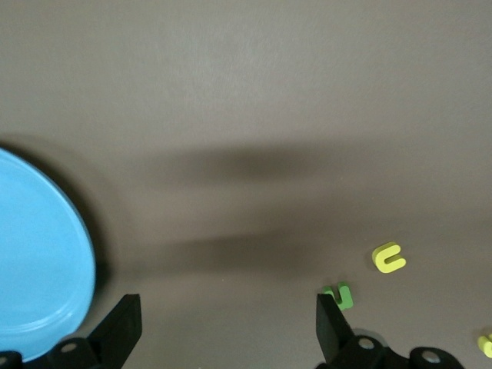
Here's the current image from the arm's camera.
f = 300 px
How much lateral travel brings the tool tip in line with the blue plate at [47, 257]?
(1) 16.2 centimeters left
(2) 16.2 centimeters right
1
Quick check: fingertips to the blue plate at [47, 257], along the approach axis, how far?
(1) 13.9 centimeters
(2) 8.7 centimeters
2
